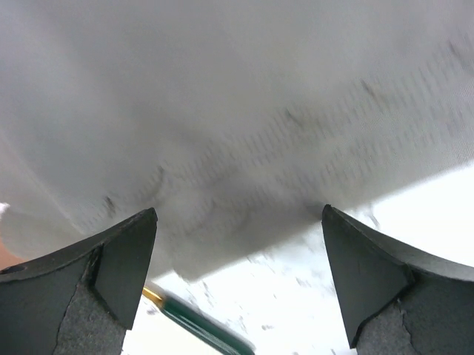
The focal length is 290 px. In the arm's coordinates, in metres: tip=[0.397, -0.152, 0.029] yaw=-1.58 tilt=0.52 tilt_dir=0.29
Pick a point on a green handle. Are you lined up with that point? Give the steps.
Green handle: pixel (196, 323)
Where the gripper would land: (243, 200)
Error right in the image ≈ -0.033 m
Error up in the image ≈ -0.095 m
Image right, in the arm's axes = (cos(yaw), sin(yaw)) = (cos(-1.58), sin(-1.58)) = (-0.009, -1.000)
Image up, in the arm's axes = (-sin(yaw), cos(yaw)) = (1.000, -0.009)
Move = error right × image right + error up × image up = -0.033 × (-0.009, -1.000) + (-0.095) × (1.000, -0.009) = (-0.095, 0.034) m
Target = tip + move = (0.397, -0.152) + (-0.095, 0.034) = (0.302, -0.118) m
Length of the move = √((-0.095)² + 0.034²) = 0.101 m
Lined up (within 0.02 m)? 0.101 ≥ 0.02, so no
